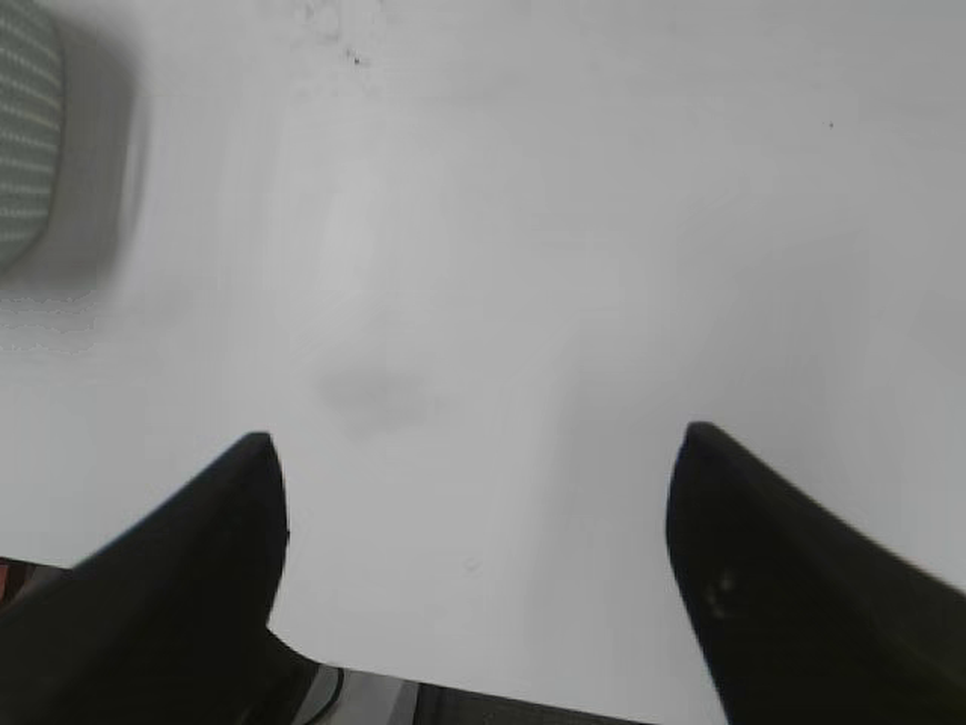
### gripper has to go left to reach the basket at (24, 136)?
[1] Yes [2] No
[1]

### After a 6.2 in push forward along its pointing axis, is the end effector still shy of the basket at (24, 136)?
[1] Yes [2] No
[1]

